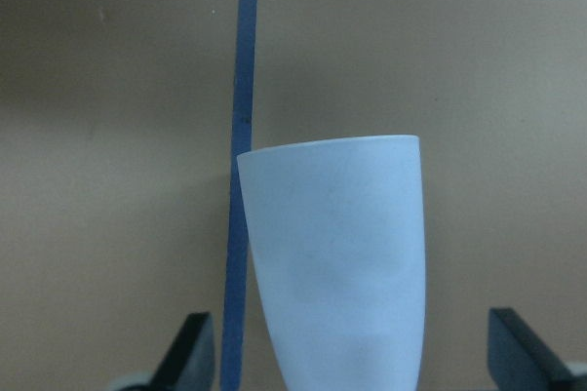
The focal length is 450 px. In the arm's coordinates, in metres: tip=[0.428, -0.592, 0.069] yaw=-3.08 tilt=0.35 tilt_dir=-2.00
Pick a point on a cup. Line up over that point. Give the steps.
Cup: pixel (336, 264)
Spot straight below the gripper: (341, 317)
Gap right in the image ≈ -0.003 m
Gap up in the image ≈ 0.020 m
Image right, in the arm's axes = (cos(yaw), sin(yaw)) = (cos(-3.08), sin(-3.08)) = (-0.998, -0.062)
Image up, in the arm's axes = (-sin(yaw), cos(yaw)) = (0.062, -0.998)
Move = gap right × image right + gap up × image up = -0.003 × (-0.998, -0.062) + 0.020 × (0.062, -0.998) = (0.004, -0.020) m
New position = tip + move = (0.428, -0.592) + (0.004, -0.020) = (0.432, -0.612) m
Length of the move = √(0.004² + (-0.020)²) = 0.02040 m
Lined up already (within 0.02 m)? 0.02040 ≥ 0.02, so no
